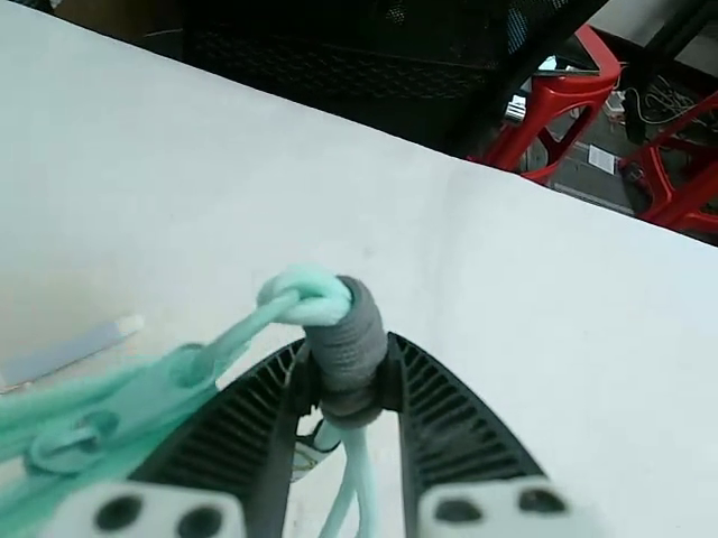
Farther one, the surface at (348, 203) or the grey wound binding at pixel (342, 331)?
The surface at (348, 203)
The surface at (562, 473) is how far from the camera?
342 mm
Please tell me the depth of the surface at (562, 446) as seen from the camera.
352 mm
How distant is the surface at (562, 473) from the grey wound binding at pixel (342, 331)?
288 mm
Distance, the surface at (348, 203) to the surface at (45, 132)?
216 mm
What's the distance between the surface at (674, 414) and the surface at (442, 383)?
365 mm
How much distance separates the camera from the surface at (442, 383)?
113 mm
